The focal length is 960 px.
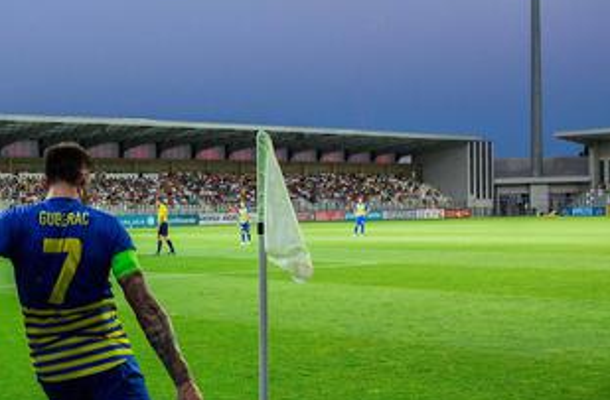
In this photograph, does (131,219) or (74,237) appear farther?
(131,219)

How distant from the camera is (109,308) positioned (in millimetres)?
4980

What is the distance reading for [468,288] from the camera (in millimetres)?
19768

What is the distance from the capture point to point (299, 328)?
13.9 meters

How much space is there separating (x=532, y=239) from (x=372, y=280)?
2257 centimetres

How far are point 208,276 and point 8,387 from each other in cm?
1424

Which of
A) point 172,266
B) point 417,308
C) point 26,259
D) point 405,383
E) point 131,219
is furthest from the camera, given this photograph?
point 131,219

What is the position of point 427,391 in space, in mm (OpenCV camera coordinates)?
(1141, 1824, 9416)

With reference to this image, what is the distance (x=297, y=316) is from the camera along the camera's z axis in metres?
15.2

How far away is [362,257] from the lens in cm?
3063

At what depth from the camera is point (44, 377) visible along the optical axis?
16.1ft

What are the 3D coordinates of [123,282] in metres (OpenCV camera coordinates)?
(-0.91, 0.42, 4.76)

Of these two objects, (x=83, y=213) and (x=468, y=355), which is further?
(x=468, y=355)

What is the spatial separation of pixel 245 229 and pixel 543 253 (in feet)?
45.9

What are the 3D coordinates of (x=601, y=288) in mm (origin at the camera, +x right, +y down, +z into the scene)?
(5630, 1712, 19544)

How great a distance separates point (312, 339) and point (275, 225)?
8352mm

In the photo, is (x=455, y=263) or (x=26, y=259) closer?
(x=26, y=259)

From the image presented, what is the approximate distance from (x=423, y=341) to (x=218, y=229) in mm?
51702

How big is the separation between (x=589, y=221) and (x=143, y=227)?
102ft

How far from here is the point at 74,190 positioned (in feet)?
15.9

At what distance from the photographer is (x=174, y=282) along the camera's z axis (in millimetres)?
21960

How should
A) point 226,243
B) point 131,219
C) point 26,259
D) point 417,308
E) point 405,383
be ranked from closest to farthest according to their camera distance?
point 26,259 → point 405,383 → point 417,308 → point 226,243 → point 131,219

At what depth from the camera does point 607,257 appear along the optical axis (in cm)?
2924
